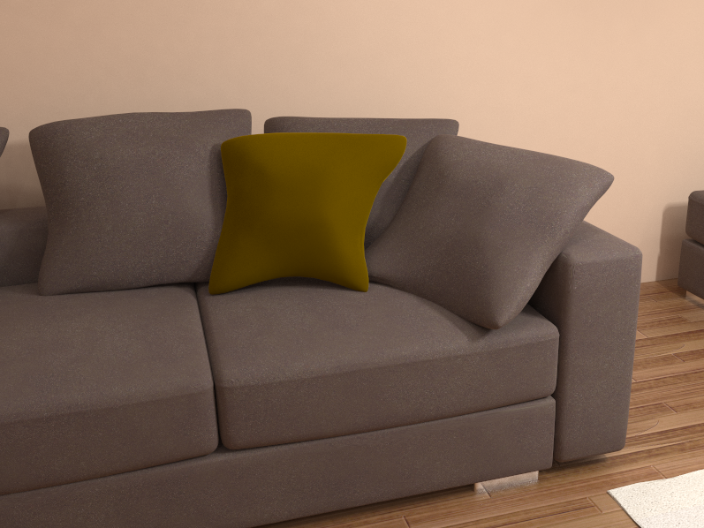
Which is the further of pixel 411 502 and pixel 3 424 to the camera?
pixel 411 502

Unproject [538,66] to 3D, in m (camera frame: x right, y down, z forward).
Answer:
(0.86, -0.91, 3.59)

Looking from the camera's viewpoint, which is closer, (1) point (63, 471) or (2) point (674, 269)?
(1) point (63, 471)

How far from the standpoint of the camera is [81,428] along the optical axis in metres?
2.02

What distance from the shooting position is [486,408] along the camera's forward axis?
233cm

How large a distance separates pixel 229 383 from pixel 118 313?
0.56m

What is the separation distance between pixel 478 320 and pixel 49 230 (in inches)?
58.9

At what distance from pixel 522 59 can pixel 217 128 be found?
1.53 m

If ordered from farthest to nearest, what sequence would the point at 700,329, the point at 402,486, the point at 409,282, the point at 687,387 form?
1. the point at 700,329
2. the point at 687,387
3. the point at 409,282
4. the point at 402,486

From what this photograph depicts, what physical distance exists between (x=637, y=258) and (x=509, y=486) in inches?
32.4

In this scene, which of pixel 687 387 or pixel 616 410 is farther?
pixel 687 387

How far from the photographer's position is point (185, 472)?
215cm

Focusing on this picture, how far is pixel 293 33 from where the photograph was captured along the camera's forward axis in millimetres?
3269

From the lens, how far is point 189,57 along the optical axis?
3.20 meters

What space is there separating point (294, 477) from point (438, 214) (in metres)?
0.92

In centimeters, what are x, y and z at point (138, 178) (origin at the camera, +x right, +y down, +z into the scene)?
(-72, -29, 264)

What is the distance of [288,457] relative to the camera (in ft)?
7.27

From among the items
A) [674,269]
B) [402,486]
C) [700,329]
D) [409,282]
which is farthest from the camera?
[674,269]

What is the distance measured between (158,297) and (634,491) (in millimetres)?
1645

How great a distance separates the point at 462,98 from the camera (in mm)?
3542

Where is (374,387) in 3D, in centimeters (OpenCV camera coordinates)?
(6, 35, 220)

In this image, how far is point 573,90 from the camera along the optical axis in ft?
12.0

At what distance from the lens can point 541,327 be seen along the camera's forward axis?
2318 mm
